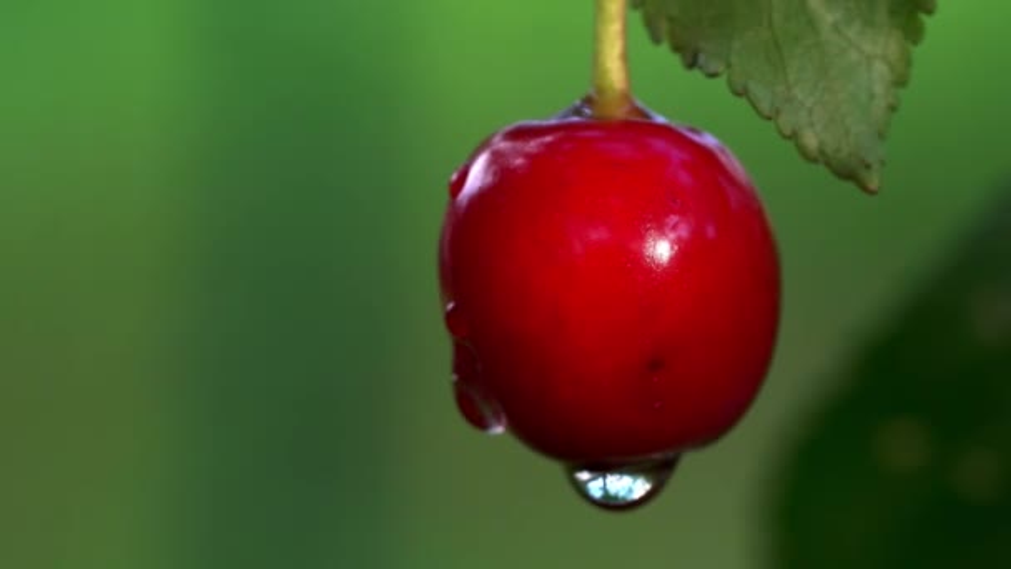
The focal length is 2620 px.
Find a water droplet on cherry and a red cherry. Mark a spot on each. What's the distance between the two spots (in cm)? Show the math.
Water droplet on cherry: at (622, 483), depth ≈ 15.0 cm
Red cherry: at (609, 290), depth ≈ 14.2 cm
Difference across the image ≈ 1.1 cm
Depth difference = 15.0 − 14.2 = 0.8 cm
Straight-line distance = √(difference across the image² + depth difference²) = √(1.1² + 0.8²) = 1.4 cm
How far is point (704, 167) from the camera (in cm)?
14.6
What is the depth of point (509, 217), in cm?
14.3
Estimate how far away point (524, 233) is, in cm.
14.3
